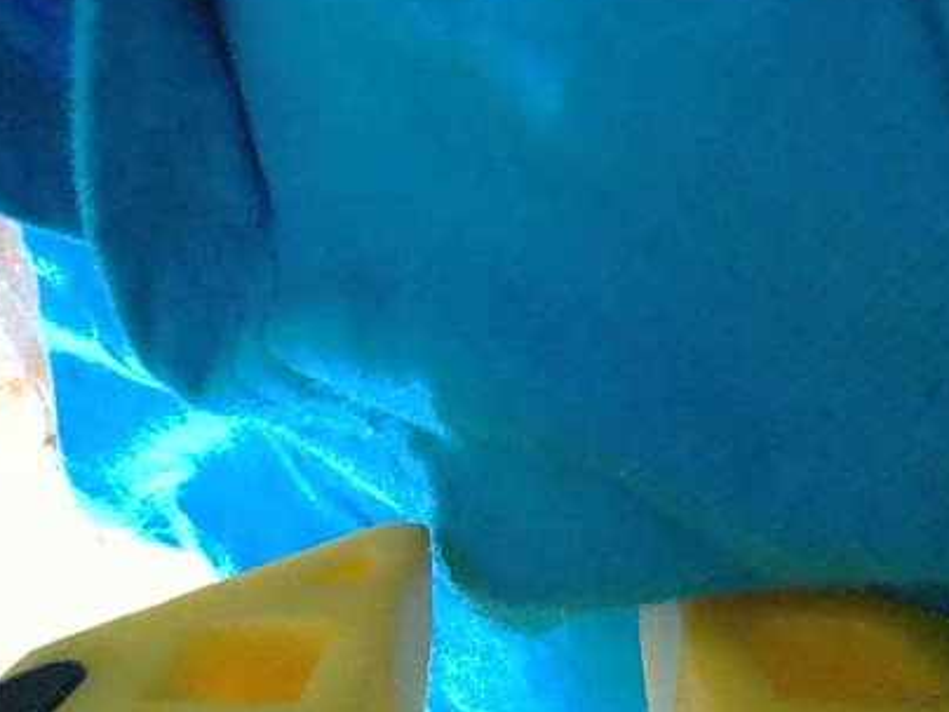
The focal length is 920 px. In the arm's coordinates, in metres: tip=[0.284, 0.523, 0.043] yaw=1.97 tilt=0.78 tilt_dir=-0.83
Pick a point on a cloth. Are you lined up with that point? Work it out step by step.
Cloth: pixel (670, 111)
Spot straight below the gripper: (539, 565)
Offset right in the picture ≈ 0.005 m
Offset up in the picture ≈ 0.053 m
Picture right, in the arm's axes = (cos(yaw), sin(yaw)) = (cos(1.97), sin(1.97)) = (-0.389, 0.921)
Picture up, in the arm's axes = (-sin(yaw), cos(yaw)) = (-0.921, -0.389)
Move = offset right × picture right + offset up × picture up = 0.005 × (-0.389, 0.921) + 0.053 × (-0.921, -0.389) = (-0.051, -0.016) m
Target = tip + move = (0.284, 0.523) + (-0.051, -0.016) = (0.233, 0.507) m
Length of the move = √((-0.051)² + (-0.016)²) = 0.053 m
Lined up (within 0.02 m)? 0.053 ≥ 0.02, so no
